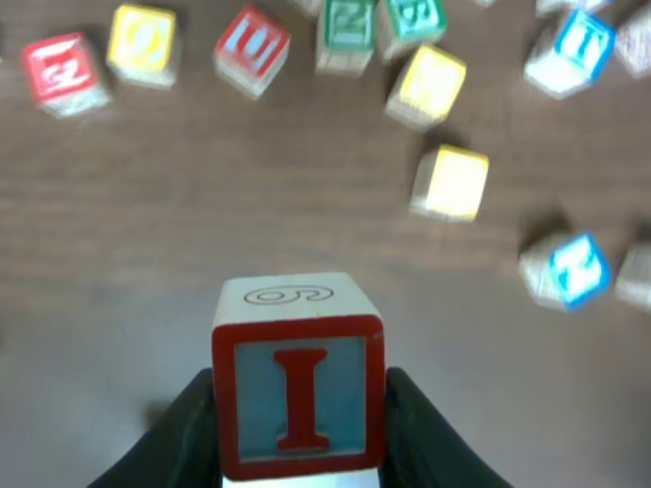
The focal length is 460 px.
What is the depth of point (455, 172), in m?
0.251
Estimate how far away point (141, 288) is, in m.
0.268
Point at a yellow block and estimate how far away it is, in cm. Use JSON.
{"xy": [142, 34], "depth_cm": 23.7}
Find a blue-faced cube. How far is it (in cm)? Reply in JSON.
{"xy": [570, 54], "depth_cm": 25.7}
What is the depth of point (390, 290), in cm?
28.0
